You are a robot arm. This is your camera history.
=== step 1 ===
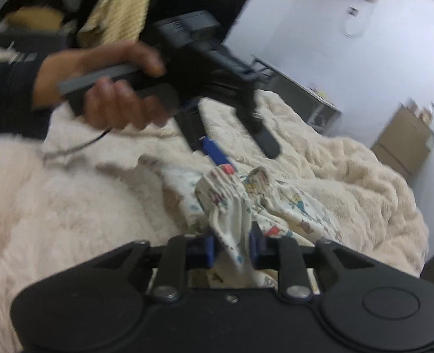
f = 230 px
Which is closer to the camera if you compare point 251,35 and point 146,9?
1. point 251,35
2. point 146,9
2.

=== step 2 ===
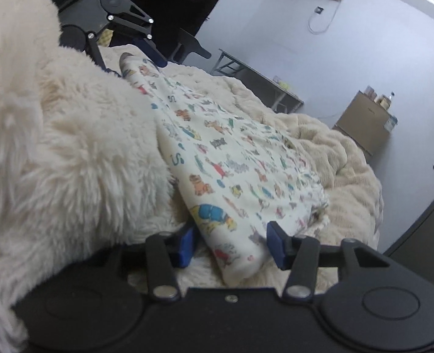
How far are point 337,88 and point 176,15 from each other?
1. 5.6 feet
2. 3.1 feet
1.

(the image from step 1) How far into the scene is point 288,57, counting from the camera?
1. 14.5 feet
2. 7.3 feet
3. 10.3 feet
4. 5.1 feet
2.

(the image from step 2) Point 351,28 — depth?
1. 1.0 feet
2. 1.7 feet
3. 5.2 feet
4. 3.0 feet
3.

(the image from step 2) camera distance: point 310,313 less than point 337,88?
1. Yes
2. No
1.

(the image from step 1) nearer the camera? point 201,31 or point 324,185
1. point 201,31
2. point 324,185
1.

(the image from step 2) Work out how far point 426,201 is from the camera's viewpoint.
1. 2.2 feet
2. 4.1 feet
2.

